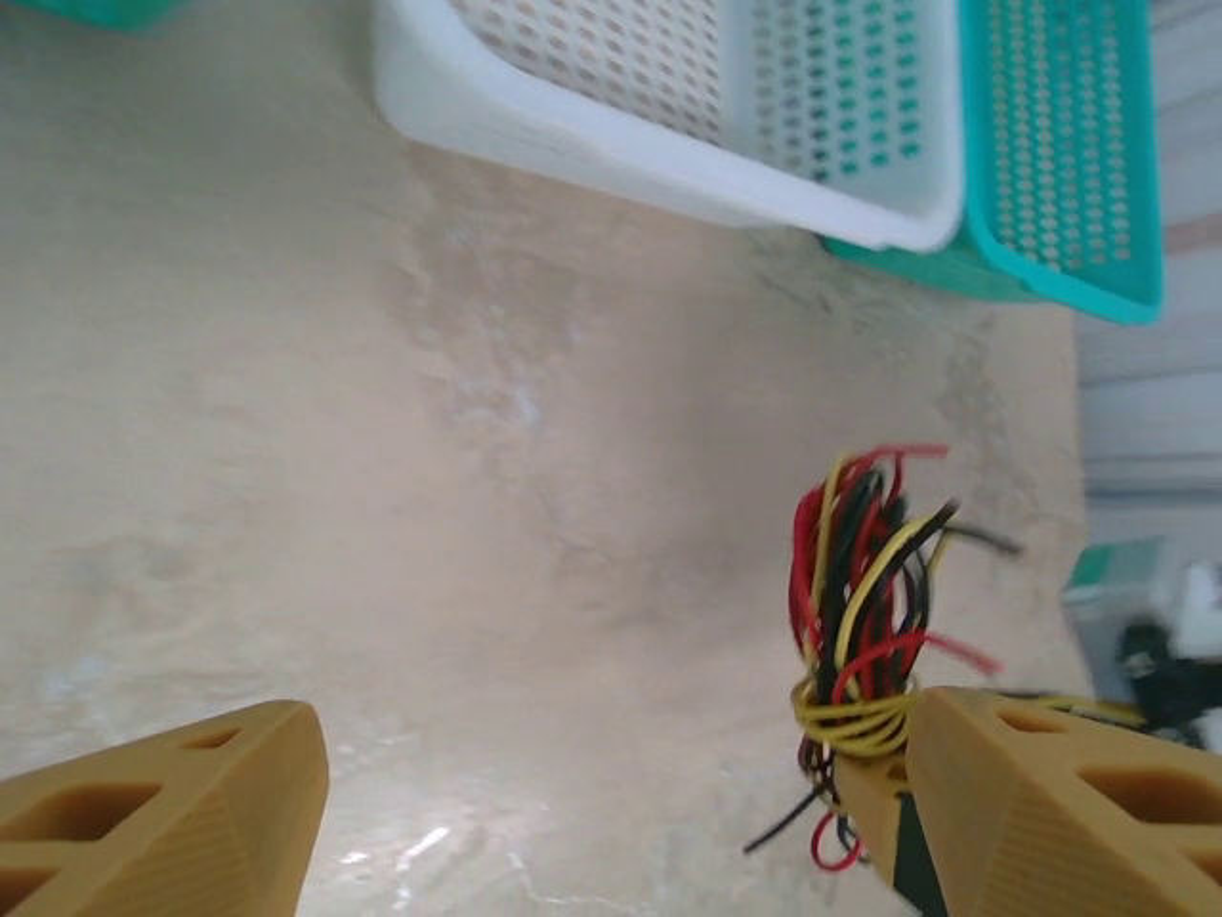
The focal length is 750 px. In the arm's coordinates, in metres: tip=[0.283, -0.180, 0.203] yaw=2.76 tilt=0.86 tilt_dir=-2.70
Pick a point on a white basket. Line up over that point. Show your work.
White basket: at (631, 163)
Going straight down, the gripper lands at: (248, 616)
Offset right in the picture ~ 0.069 m
Offset up in the picture ~ 0.132 m
Picture right, in the arm's axes = (cos(yaw), sin(yaw)) = (cos(2.76), sin(2.76)) = (-0.928, 0.372)
Picture up, in the arm's axes = (-sin(yaw), cos(yaw)) = (-0.372, -0.928)
Move = offset right * picture right + offset up * picture up = 0.069 * (-0.928, 0.372) + 0.132 * (-0.372, -0.928) = (-0.113, -0.097) m
Target = tip + move = (0.283, -0.180) + (-0.113, -0.097) = (0.170, -0.277) m
Distance to move = sqrt((-0.113)**2 + (-0.097)**2) = 0.149 m
Lined up before the move (within 0.02 m)? 0.149 >= 0.02, so no
